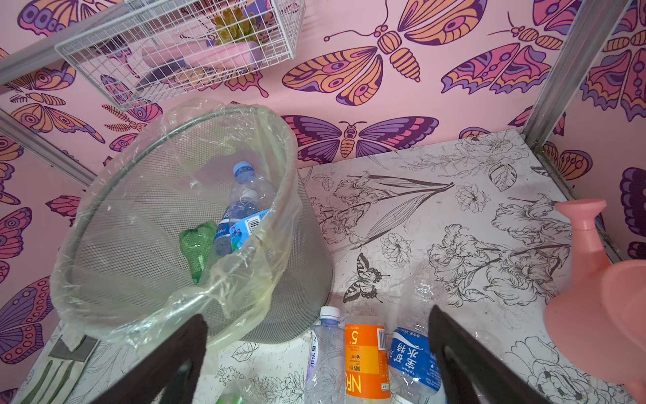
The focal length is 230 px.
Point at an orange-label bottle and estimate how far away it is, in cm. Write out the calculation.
Pixel: (366, 358)
Opposite edges: (345, 362), (387, 360)
Size in the image = √((387 - 345)² + (362 - 360)²) = 42 px
Physical size ≈ 5.5 cm
Depth = focal length · physical size / size in the image = 230 · 5.5 / 42 = 30.1 cm
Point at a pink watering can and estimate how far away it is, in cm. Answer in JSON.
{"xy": [577, 330], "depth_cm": 26.1}
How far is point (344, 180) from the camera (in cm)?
55.8
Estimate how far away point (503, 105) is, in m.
0.473
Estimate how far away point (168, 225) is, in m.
0.347
